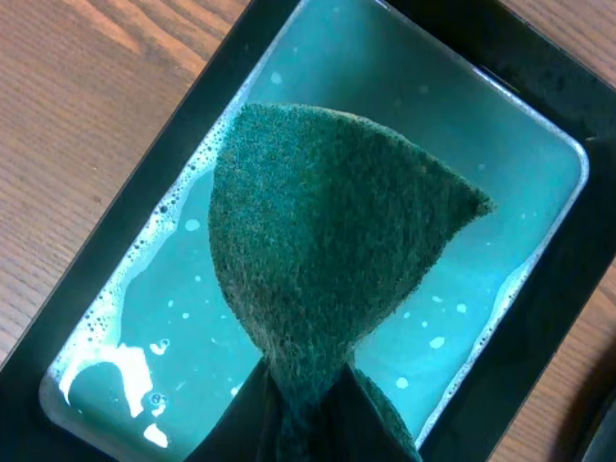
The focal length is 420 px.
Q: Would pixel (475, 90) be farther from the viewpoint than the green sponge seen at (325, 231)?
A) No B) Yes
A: B
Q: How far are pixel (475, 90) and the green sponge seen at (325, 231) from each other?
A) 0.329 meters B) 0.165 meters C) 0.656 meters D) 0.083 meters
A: B
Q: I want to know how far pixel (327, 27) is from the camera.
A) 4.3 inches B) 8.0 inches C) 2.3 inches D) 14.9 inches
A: B
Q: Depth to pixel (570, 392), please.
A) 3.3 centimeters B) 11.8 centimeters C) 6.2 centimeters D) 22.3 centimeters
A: D
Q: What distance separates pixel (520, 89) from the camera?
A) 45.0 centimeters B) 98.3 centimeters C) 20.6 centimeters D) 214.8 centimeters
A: C
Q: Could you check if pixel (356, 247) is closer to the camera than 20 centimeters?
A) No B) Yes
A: B
